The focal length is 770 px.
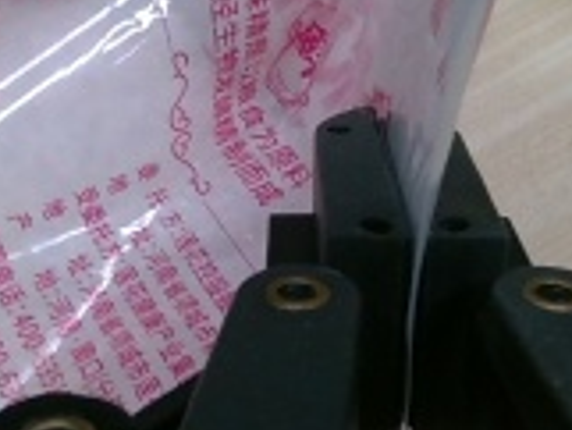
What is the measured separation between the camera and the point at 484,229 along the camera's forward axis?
0.08m

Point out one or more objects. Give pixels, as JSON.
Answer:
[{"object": "packet", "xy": [76, 179]}]

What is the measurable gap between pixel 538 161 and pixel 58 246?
10.1 centimetres

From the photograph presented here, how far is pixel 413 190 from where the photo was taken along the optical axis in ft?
0.29

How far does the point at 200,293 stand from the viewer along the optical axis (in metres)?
0.14

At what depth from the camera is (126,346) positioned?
0.13 meters

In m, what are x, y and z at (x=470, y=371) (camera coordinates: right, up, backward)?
(0.020, -0.016, -0.081)

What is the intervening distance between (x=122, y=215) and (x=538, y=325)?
3.63 inches

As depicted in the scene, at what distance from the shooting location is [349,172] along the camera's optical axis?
9.4cm

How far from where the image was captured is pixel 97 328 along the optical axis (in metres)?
0.13

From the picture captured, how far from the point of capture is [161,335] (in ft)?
0.43

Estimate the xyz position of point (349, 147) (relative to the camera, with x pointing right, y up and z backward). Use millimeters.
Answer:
(8, 9, -100)

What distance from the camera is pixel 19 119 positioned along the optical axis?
0.525 ft

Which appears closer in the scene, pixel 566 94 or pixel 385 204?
pixel 385 204

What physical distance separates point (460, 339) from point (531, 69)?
0.382 feet

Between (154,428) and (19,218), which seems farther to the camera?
(19,218)
